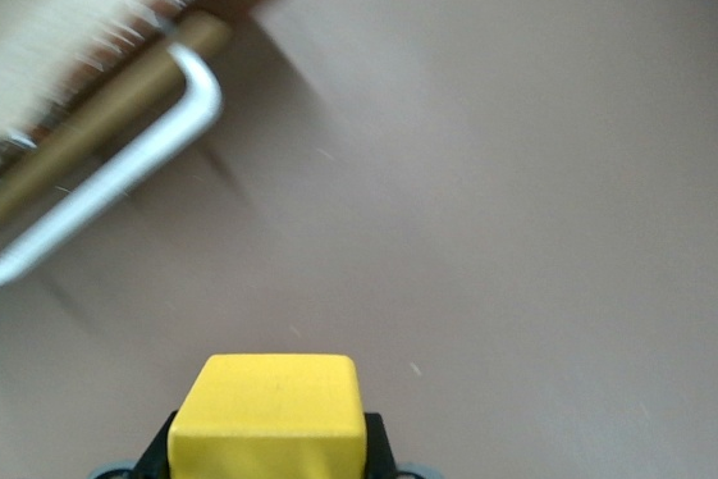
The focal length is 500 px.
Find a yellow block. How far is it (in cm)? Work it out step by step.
Position in the image: (266, 433)
Edge pixels: (170, 459), (364, 459)
Size in the image = 364 - 170 = 194 px
Real size: about 4.9 cm
Depth = focal length * real size / size in the image = 500 * 4.9 / 194 = 12.6 cm
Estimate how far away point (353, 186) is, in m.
0.396
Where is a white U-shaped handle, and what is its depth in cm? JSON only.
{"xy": [193, 115], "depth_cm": 24.1}
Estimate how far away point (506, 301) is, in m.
0.400
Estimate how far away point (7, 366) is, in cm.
41.1
